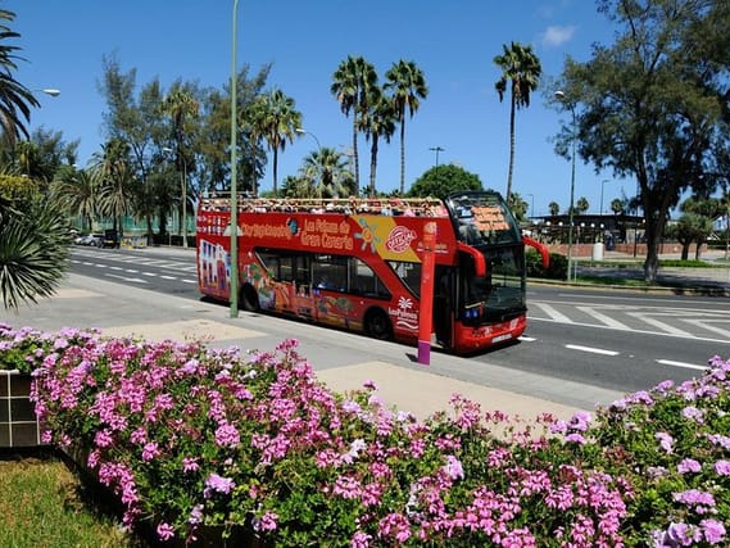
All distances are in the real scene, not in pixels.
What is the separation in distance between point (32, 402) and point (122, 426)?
85.6 inches

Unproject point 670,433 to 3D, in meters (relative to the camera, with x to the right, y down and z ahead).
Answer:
(2.07, 1.08, 4.18)

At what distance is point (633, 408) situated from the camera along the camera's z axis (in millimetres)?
4619

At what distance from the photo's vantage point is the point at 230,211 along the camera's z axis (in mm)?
19350

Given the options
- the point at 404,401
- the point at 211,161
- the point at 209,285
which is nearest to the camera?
the point at 404,401

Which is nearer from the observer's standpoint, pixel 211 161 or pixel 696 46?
pixel 696 46

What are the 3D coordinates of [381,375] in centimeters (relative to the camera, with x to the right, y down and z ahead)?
(27, 166, 1011)

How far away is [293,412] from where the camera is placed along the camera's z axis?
157 inches

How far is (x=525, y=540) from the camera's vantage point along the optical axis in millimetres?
2608

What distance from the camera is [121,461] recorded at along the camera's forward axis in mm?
4024

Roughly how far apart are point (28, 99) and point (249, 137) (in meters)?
42.4

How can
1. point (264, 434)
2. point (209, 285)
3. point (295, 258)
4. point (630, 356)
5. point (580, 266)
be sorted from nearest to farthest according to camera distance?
point (264, 434) → point (630, 356) → point (295, 258) → point (209, 285) → point (580, 266)

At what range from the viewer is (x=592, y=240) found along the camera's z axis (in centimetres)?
6575

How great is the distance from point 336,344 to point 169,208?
66.3m

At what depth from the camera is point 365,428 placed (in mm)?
4066

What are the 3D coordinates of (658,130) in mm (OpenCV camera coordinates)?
(13581, -6644, 28493)

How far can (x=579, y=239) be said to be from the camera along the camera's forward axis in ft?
208

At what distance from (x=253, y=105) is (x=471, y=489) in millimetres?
63399

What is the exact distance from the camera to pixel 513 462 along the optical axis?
3.41 meters

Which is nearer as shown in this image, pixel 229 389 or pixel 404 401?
pixel 229 389

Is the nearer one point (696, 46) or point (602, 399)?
point (602, 399)

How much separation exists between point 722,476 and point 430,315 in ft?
28.3

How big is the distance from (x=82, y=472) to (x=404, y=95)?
49104mm
